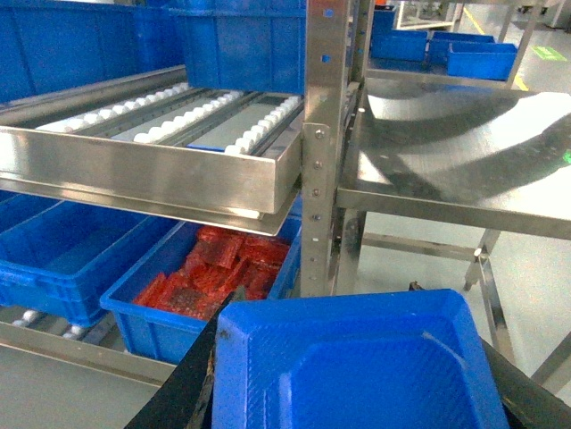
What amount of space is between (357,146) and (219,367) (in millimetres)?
710

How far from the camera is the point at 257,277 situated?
0.99m

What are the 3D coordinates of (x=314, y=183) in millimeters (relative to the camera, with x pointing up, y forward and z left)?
(61, 559, -32)

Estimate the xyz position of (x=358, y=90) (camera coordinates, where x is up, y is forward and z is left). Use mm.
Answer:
(373, 1015, -181)

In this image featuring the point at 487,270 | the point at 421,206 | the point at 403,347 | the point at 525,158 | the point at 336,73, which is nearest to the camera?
the point at 403,347

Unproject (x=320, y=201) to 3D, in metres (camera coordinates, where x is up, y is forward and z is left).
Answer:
(0.034, 0.579, -0.043)

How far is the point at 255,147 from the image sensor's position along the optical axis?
558mm

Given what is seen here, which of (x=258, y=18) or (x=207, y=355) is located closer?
(x=207, y=355)

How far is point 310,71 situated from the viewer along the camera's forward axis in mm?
445

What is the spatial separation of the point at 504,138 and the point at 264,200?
622 millimetres

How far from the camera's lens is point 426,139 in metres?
0.77

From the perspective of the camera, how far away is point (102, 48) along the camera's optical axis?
79.3 cm

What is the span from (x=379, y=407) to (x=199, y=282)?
91.7 centimetres

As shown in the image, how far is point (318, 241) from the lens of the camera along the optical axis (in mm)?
636

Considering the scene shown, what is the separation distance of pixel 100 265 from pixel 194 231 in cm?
29.0

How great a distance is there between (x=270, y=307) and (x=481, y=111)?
100.7 centimetres

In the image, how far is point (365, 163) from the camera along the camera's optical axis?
0.68m

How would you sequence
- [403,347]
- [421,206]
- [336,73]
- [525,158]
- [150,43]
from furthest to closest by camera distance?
1. [150,43]
2. [525,158]
3. [421,206]
4. [336,73]
5. [403,347]

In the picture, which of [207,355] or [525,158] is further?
[525,158]

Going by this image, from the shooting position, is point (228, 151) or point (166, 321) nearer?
point (228, 151)

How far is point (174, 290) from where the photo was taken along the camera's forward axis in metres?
0.89

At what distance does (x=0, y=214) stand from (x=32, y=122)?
697mm

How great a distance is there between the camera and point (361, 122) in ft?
2.74
